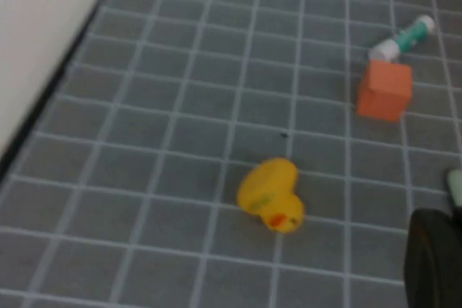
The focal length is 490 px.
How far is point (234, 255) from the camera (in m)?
0.335
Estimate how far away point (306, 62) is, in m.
0.472
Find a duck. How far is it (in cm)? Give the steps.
Position in the image: (267, 196)
Opposite edges: (249, 173), (303, 211)
Span in pixels = √((303 − 249)² + (211 − 173)²) = 66 px
Actual span ≈ 4.7 cm
Depth = focal length × actual span / span in pixels = 490 × 4.7 / 66 = 34.9 cm
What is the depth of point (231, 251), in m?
0.336
